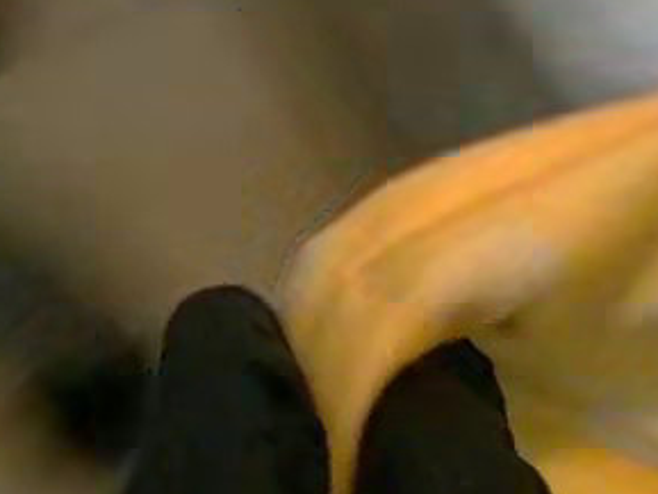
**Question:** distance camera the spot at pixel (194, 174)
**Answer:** Maybe 32.8 in.

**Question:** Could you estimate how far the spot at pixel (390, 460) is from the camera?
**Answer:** About 2.7 in.

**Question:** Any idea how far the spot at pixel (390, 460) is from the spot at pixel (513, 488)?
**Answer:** approx 0.3 in

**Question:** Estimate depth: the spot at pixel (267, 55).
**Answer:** Estimated at 34.1 in.

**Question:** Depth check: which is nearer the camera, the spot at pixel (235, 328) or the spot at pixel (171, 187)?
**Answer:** The closer one is the spot at pixel (235, 328).

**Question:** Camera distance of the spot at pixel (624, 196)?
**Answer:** Around 3.1 in.

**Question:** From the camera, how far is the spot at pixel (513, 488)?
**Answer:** It's 2.6 in away.

